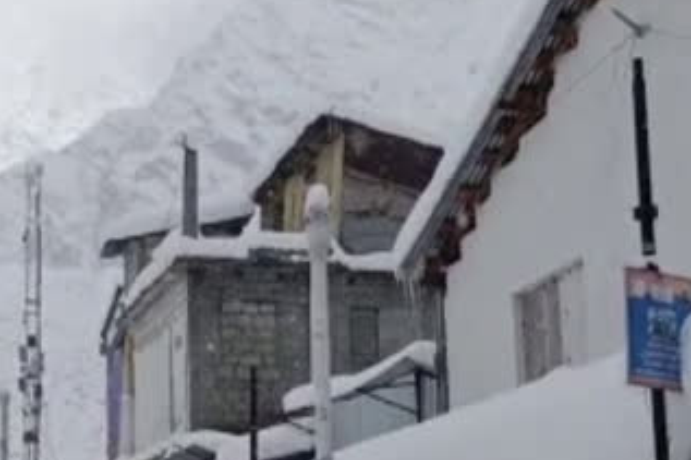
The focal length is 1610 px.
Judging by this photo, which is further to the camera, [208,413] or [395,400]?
[208,413]

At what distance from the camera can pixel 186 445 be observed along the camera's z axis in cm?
2938

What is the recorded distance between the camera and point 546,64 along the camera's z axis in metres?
15.5

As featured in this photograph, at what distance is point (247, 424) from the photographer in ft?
99.3

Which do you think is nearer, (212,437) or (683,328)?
(683,328)

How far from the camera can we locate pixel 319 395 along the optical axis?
546 inches

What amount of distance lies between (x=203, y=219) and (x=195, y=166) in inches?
65.2

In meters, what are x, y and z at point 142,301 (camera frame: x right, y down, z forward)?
(-4.30, 1.53, 34.01)

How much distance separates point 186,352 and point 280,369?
189 cm

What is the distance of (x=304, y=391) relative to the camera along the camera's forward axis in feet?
79.1

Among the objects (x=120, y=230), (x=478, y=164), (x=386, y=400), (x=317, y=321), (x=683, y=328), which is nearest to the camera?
(x=683, y=328)

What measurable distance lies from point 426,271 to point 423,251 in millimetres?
346

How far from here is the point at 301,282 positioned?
31.3 metres

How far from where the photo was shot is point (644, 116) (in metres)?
11.3

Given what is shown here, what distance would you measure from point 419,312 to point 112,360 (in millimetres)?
17237

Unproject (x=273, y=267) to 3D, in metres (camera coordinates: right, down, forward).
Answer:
(-1.40, 0.72, 31.27)

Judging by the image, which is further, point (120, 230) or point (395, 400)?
point (120, 230)

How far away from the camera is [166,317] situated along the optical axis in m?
32.5

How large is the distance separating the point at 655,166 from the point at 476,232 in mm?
3914

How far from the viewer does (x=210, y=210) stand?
3704 cm

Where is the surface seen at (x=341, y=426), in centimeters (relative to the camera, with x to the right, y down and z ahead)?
(-7, 301, 2473)

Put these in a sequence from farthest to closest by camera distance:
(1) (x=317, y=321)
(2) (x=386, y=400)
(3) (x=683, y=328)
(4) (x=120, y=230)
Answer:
(4) (x=120, y=230)
(2) (x=386, y=400)
(1) (x=317, y=321)
(3) (x=683, y=328)

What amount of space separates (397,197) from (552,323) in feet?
54.6
